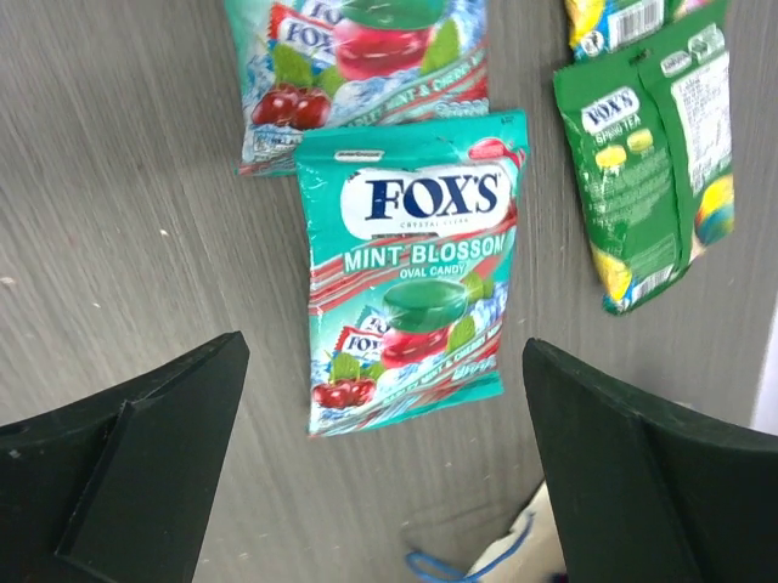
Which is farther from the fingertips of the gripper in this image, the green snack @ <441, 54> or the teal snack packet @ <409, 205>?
the green snack
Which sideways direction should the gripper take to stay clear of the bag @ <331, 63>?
right
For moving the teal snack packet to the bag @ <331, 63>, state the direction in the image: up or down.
up
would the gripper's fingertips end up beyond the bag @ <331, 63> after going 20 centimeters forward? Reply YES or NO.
YES
